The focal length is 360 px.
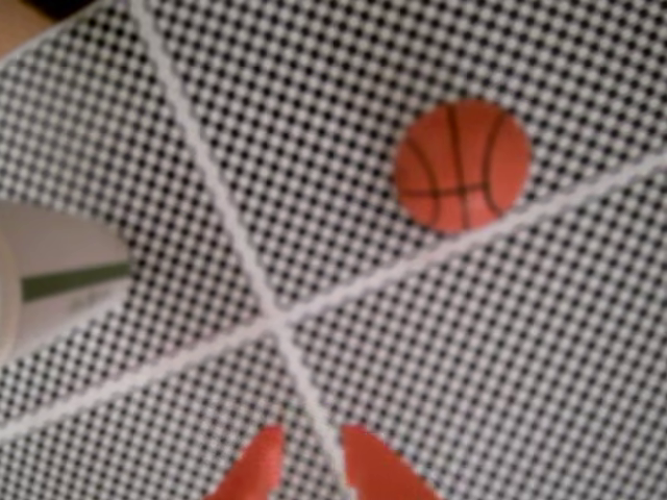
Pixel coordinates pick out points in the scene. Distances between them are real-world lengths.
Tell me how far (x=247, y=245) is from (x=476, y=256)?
139mm

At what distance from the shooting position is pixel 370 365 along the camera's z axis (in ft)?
0.752

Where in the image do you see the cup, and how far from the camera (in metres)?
[52,272], 0.153 metres

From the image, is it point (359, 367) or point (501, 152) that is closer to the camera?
point (501, 152)

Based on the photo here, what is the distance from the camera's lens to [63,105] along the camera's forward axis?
0.219 meters

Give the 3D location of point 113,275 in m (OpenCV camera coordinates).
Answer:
(-0.122, 0.011, 0.203)

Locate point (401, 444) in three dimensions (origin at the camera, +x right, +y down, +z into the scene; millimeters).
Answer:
(45, 121, 232)

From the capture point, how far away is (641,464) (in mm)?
227

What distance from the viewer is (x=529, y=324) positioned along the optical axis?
0.220 metres

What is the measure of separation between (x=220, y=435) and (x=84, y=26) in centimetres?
26.6

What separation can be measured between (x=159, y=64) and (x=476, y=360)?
259mm

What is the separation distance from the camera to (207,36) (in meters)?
0.210

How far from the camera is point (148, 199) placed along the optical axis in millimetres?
225

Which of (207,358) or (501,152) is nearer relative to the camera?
(501,152)

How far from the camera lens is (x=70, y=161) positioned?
0.728 feet

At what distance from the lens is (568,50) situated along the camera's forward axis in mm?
200

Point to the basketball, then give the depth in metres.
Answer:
(461, 165), 0.151 metres

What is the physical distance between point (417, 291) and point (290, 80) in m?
0.146
